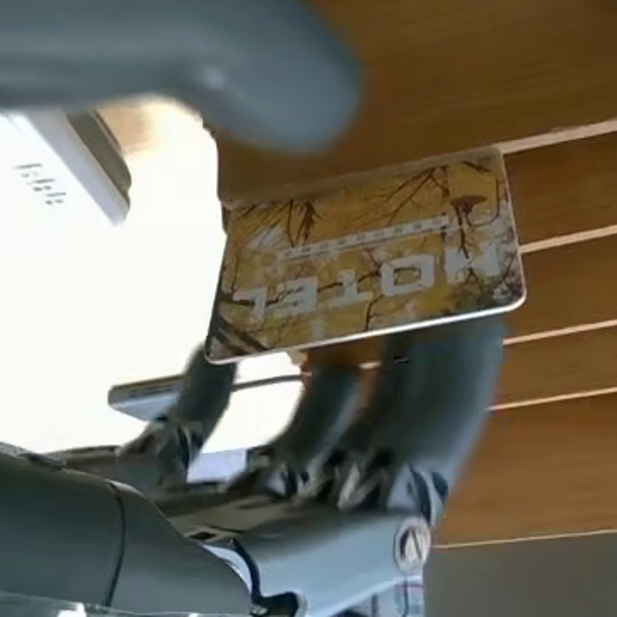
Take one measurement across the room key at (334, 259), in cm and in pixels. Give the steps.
Actual size ≈ 5.7 cm
Opposite edges: (218, 281), (515, 226)
Size in pixels = √((515 - 218)² + (281 - 226)²) = 302 px
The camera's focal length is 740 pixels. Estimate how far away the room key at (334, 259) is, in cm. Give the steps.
Depth = focal length · actual size / size in pixels = 740 · 5.7 / 302 = 14.0 cm
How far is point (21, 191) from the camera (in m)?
0.237
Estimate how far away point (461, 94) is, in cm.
14.4
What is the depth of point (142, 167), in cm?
27.5
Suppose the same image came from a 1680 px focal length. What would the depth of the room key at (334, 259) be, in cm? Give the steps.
Depth = focal length · actual size / size in pixels = 1680 · 5.7 / 302 = 31.7 cm
